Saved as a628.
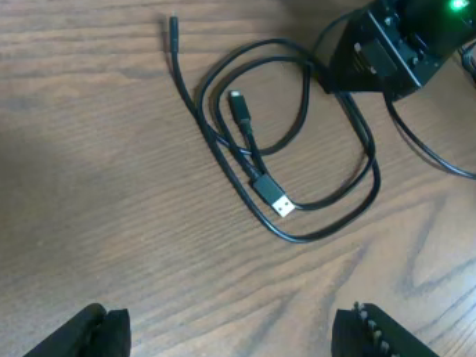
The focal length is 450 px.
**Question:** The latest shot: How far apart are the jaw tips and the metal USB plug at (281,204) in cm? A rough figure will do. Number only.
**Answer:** 24

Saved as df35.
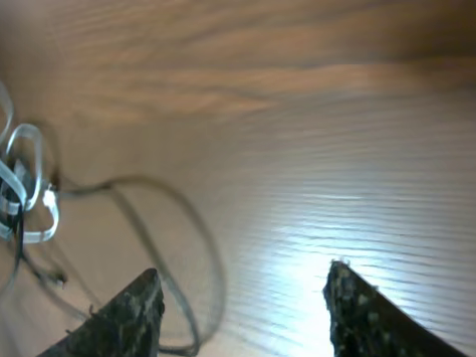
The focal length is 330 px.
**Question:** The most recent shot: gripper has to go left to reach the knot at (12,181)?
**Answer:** Yes.

